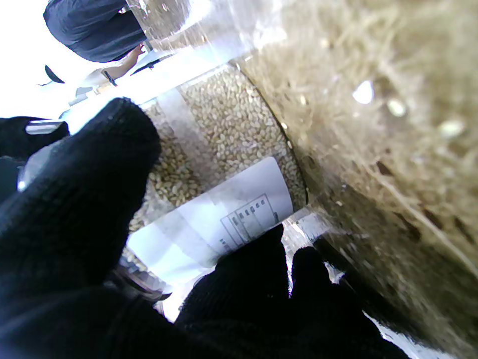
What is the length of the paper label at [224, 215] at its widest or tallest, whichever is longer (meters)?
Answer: 0.061 m
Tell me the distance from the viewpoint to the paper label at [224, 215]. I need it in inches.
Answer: 4.1 in
